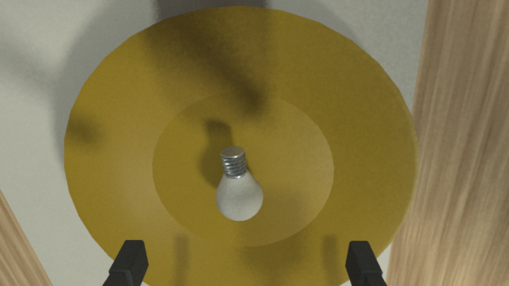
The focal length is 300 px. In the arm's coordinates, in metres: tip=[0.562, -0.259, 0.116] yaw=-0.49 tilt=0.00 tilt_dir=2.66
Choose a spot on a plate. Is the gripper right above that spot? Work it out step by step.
Plate: at (264, 103)
Where the gripper would land: (248, 198)
Error right in the picture ≈ 0.008 m
Error up in the picture ≈ 0.047 m
Picture right, in the arm's axes = (cos(yaw), sin(yaw)) = (cos(-0.49), sin(-0.49)) = (0.882, -0.471)
Picture up, in the arm's axes = (-sin(yaw), cos(yaw)) = (0.471, 0.882)
Move = error right × picture right + error up × picture up = 0.008 × (0.882, -0.471) + 0.047 × (0.471, 0.882) = (0.029, 0.038) m
New position = tip + move = (0.562, -0.259) + (0.029, 0.038) = (0.591, -0.221) m
Length of the move = √(0.029² + 0.038²) = 0.048 m
Lined up (within 0.02 m)? 0.048 ≥ 0.02, so no
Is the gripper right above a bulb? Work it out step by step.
Bulb: at (238, 187)
Where the gripper would land: (248, 198)
Error right in the picture ≈ -0.007 m
Error up in the picture ≈ 0.007 m
Picture right, in the arm's axes = (cos(yaw), sin(yaw)) = (cos(-0.49), sin(-0.49)) = (0.882, -0.471)
Picture up, in the arm's axes = (-sin(yaw), cos(yaw)) = (0.471, 0.882)
Move = error right × picture right + error up × picture up = -0.007 × (0.882, -0.471) + 0.007 × (0.471, 0.882) = (-0.003, 0.009) m
New position = tip + move = (0.562, -0.259) + (-0.003, 0.009) = (0.559, -0.250) m
Length of the move = √((-0.003)² + 0.009²) = 0.009 m
Lined up (within 0.02 m)? 0.009 < 0.02, so yes
